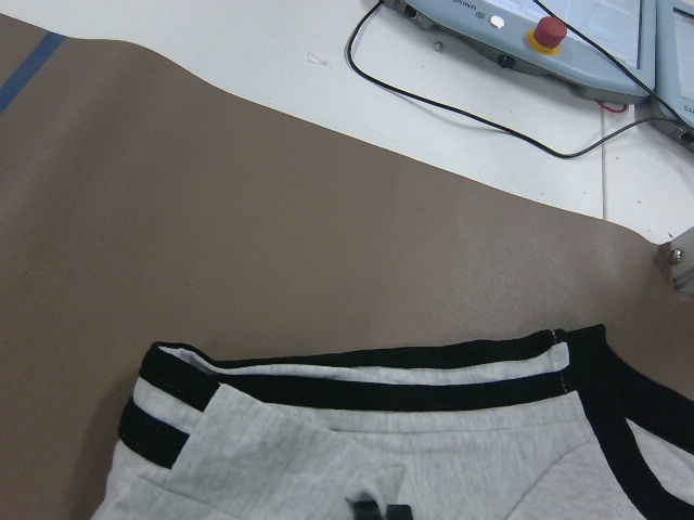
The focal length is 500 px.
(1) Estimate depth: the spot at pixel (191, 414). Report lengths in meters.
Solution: 0.183 m
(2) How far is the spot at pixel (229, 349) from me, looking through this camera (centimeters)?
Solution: 21.7 cm
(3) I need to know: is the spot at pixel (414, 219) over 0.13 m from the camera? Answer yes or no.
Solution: Yes
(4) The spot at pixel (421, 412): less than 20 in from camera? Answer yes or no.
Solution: Yes
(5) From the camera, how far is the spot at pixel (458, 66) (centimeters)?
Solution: 50.0 cm
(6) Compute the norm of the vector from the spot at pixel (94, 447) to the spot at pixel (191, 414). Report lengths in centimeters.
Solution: 4.1 cm
